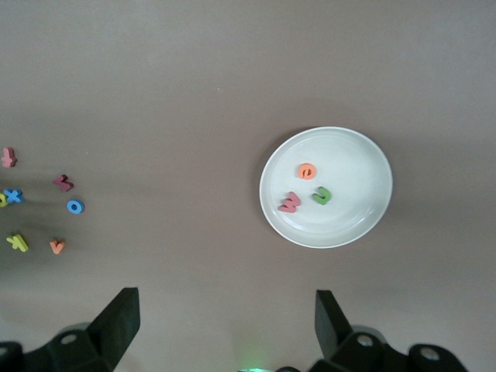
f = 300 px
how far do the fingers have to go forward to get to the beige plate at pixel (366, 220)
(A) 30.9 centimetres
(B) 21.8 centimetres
(A) 30.9 centimetres
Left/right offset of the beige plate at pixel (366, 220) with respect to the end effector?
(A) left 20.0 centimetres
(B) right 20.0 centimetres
(B) right 20.0 centimetres
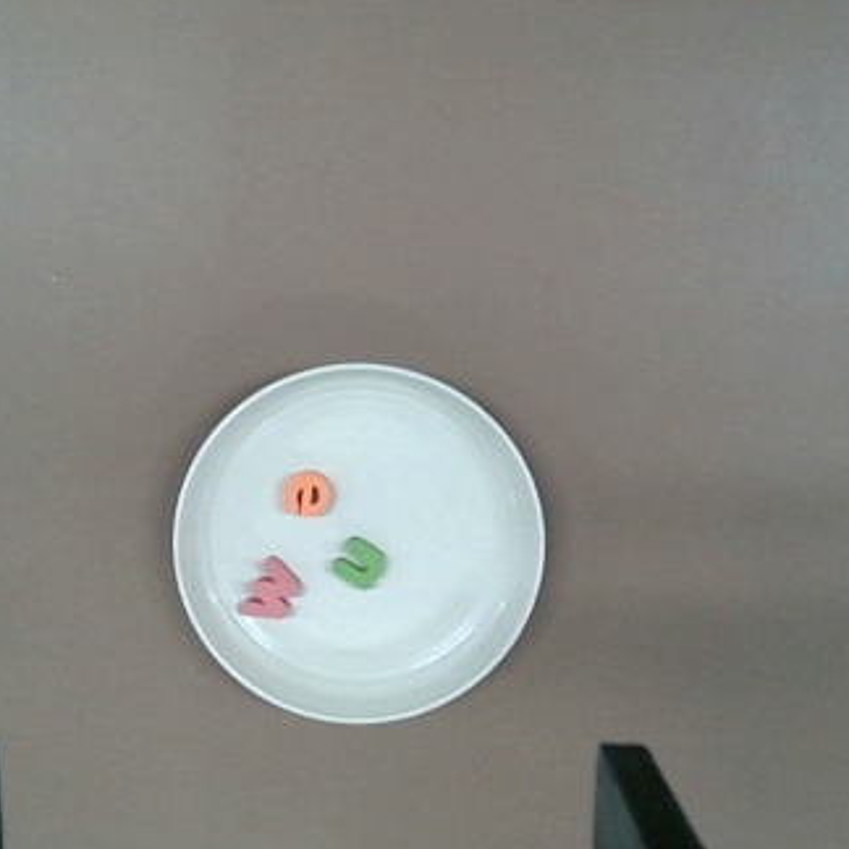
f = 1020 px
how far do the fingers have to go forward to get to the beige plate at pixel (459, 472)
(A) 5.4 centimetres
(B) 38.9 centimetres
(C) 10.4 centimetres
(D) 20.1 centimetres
(B) 38.9 centimetres
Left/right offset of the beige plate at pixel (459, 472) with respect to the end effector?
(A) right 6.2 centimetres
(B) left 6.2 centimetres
(A) right 6.2 centimetres
